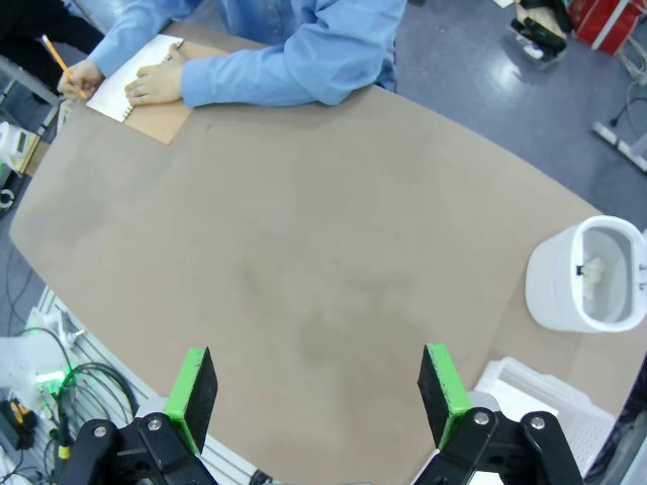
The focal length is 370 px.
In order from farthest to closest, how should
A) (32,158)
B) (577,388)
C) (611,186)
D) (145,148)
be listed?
(32,158) → (611,186) → (145,148) → (577,388)

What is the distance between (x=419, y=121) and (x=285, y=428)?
497mm

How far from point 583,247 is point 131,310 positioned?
69.3 cm

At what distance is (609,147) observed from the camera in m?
1.364

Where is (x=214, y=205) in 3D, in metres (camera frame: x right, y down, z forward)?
(-0.170, -0.070, 0.546)

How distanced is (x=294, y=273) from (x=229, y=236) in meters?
0.114

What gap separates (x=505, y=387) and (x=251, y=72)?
0.595 m

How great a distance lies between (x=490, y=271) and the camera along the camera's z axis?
47.9 centimetres

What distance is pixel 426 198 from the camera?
20.04 inches

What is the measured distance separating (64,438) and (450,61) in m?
2.003

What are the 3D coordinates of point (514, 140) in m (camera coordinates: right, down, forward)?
(0.837, -0.486, 1.425)

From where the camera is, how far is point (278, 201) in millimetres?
534

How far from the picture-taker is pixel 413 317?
0.482 m

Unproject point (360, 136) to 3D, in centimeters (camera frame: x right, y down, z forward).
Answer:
(5.4, -17.3, 53.8)

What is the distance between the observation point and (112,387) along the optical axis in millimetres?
657

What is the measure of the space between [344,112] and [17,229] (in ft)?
2.400

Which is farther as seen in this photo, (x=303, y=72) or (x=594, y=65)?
(x=594, y=65)

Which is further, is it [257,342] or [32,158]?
[32,158]

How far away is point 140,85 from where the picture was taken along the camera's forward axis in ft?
1.894

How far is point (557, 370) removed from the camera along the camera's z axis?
43.9 cm

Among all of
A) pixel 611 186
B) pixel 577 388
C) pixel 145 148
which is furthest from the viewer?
pixel 611 186

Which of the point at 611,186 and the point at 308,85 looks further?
the point at 611,186

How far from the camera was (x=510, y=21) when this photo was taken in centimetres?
154.1
